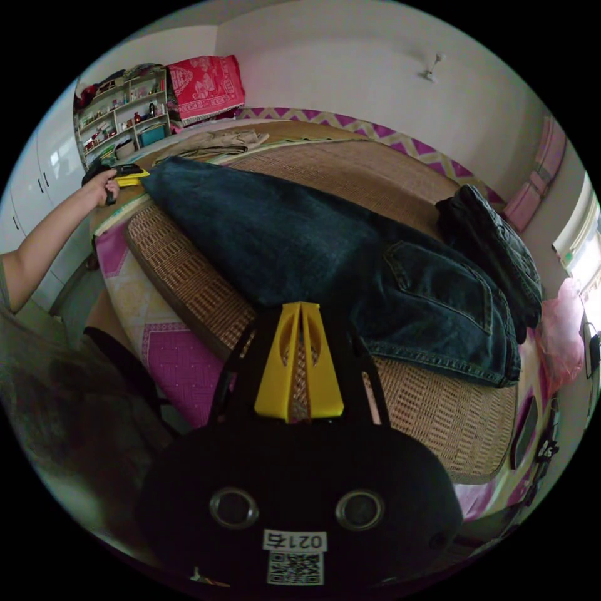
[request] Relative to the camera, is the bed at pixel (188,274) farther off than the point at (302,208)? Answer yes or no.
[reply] no
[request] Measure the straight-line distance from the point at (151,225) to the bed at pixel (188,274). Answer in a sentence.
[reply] The distance of the point at (151,225) from the bed at pixel (188,274) is about 0.209 m.
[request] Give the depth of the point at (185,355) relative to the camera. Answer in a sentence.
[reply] Seen from the camera, the point at (185,355) lies at a depth of 0.186 m.
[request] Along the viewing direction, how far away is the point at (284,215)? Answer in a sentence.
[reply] The point at (284,215) appears at a camera distance of 0.287 m.
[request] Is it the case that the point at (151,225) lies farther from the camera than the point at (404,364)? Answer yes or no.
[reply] yes
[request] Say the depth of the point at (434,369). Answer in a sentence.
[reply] The distance between the lens and the point at (434,369) is 0.175 m.
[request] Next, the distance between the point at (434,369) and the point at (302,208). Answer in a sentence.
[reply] Measured in 3D, the distance from the point at (434,369) to the point at (302,208) is 0.334 m.
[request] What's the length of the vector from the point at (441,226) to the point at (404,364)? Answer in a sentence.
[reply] Between the point at (441,226) and the point at (404,364), the distance is 0.427 m.
